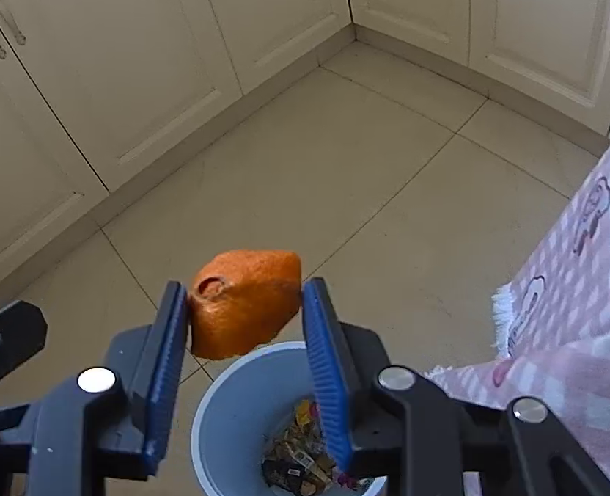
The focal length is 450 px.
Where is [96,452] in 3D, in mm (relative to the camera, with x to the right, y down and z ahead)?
(-33, 36, 65)

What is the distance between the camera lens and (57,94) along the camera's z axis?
771 millimetres

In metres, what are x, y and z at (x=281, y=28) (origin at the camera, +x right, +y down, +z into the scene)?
(-0.052, -0.570, 1.086)

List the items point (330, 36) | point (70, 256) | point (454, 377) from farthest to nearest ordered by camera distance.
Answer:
1. point (330, 36)
2. point (70, 256)
3. point (454, 377)

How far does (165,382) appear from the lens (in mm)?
86

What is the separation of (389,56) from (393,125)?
29.8 centimetres

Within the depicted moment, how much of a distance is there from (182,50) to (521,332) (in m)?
0.895

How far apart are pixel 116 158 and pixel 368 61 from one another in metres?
0.773

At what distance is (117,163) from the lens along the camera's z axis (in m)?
0.981

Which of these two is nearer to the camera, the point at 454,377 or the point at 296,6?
the point at 454,377

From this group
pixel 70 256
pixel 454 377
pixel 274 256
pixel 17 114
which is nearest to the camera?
pixel 274 256

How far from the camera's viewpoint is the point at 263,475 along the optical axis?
685 millimetres

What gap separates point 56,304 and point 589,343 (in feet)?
3.565

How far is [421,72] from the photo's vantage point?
3.890ft

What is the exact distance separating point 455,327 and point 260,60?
80.7cm

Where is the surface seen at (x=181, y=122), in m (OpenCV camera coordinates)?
(-0.301, -0.304, 1.047)

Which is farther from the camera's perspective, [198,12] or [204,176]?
[204,176]

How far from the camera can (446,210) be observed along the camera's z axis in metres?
0.940

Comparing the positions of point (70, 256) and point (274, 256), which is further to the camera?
point (70, 256)

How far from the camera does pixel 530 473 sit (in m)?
0.060

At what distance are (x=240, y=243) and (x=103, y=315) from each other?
351 millimetres

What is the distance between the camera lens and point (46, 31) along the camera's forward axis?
67.4 centimetres

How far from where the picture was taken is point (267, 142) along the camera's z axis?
1131 mm
